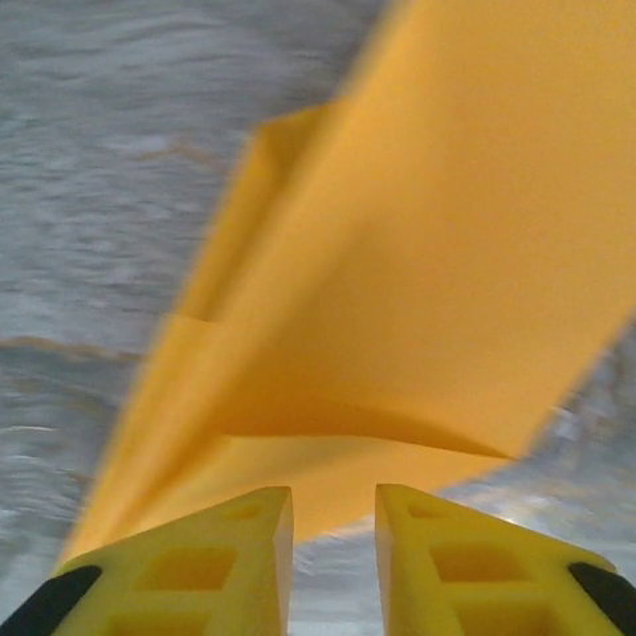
Can you tell me the distance from the gripper's fingers to the folded paper at 451,265? (in centimeters) No need to be exact. Answer in JSON.

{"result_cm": 7}

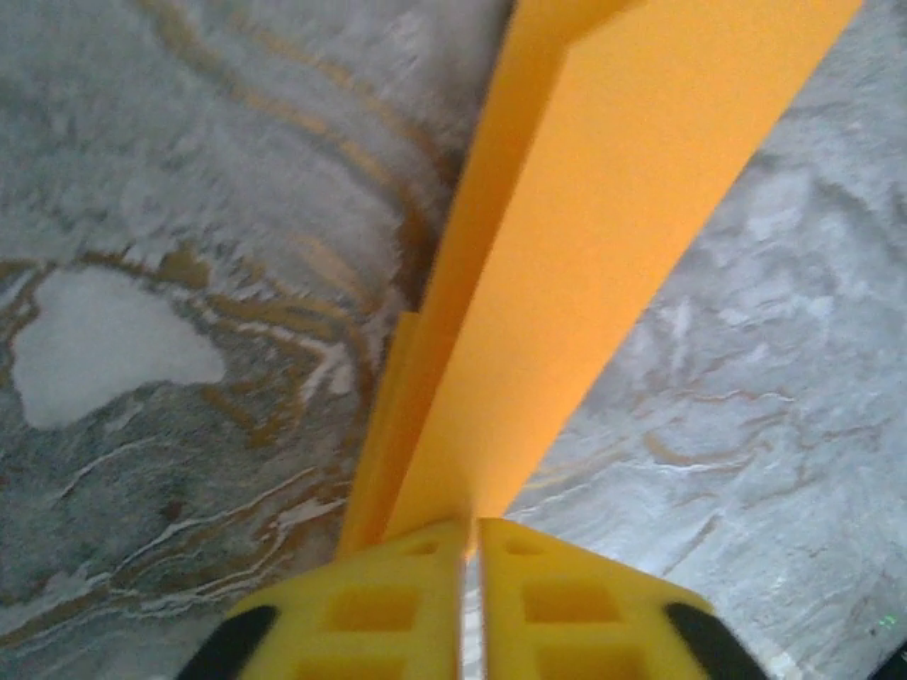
Can you tell me the distance from the gripper's fingers to the paper at 595,241? (in centimeters) No need to be exact. Answer in JSON.

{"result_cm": 5}

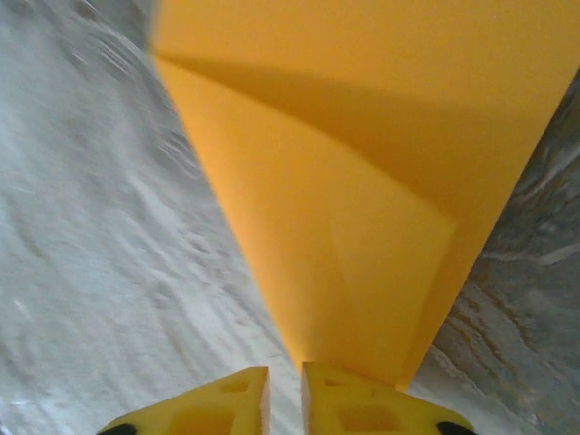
Can you tell me the distance from the gripper's fingers to the point at 360,178? (in centimeters) No need to be exact. Answer in JSON.

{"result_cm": 5}

